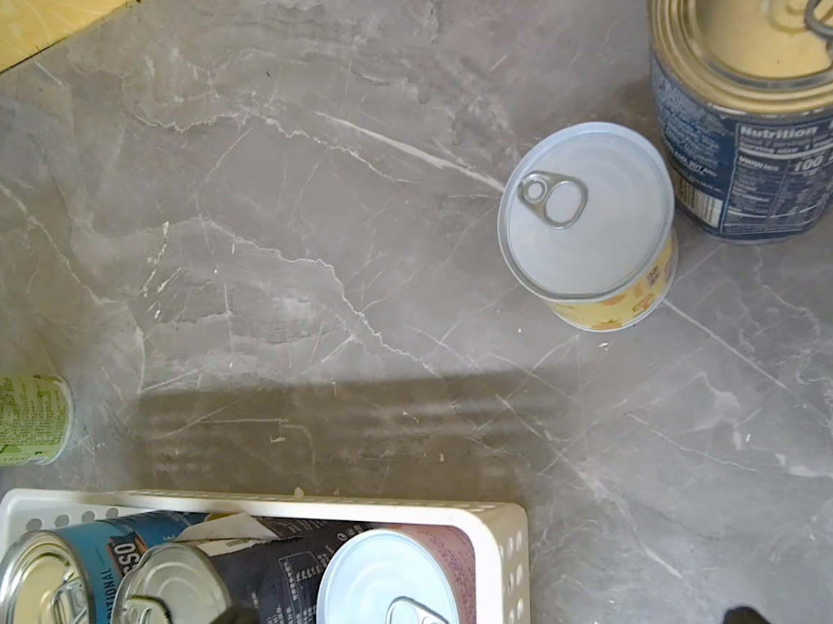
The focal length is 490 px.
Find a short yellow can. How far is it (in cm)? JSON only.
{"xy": [589, 242], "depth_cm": 21.0}
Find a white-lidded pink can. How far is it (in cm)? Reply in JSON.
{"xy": [397, 594], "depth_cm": 22.1}
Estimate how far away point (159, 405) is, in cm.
38.7
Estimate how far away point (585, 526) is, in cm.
25.4
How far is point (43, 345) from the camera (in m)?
0.456
